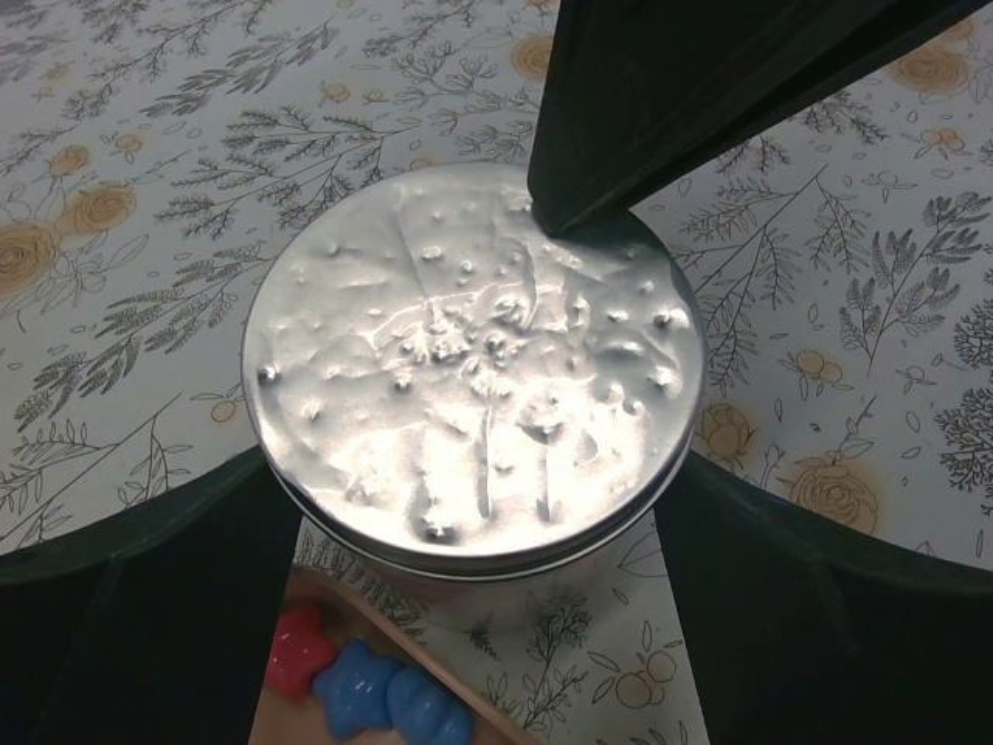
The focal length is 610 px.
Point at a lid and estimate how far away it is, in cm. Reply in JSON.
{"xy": [474, 410], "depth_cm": 10.3}
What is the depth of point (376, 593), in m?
0.184
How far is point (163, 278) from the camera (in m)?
0.242
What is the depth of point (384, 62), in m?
0.304
